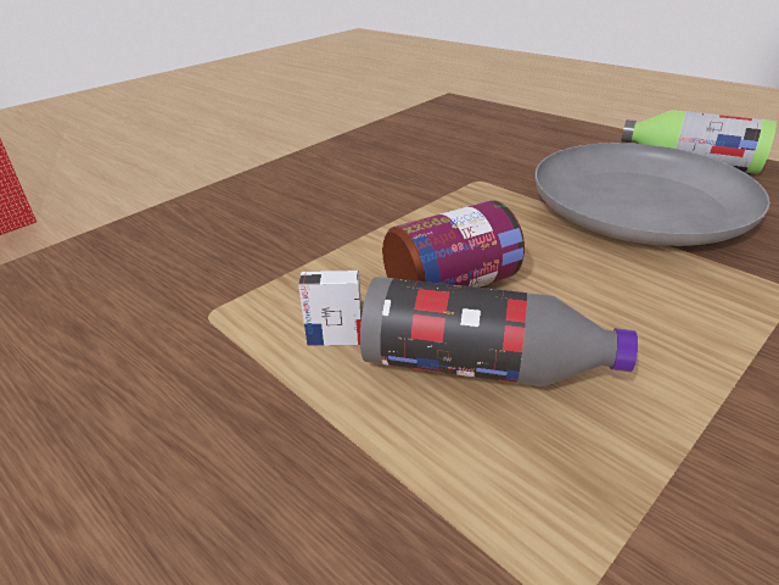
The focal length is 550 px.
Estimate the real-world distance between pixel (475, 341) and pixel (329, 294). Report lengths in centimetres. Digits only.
11.9
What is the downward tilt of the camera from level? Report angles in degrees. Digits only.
35
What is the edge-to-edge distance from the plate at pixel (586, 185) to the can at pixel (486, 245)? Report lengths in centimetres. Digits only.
10.5
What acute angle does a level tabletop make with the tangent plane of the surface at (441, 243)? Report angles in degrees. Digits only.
37
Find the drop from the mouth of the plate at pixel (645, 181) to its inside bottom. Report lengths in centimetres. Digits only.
2.8
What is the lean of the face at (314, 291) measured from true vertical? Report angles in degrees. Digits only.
0
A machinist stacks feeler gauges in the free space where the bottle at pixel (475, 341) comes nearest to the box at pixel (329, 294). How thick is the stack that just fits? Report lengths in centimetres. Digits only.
1.1
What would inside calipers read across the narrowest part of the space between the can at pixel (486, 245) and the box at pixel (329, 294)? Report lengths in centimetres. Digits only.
4.7
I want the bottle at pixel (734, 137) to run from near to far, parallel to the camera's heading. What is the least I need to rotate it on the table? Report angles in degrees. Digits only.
63
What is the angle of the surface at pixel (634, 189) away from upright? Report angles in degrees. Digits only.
90
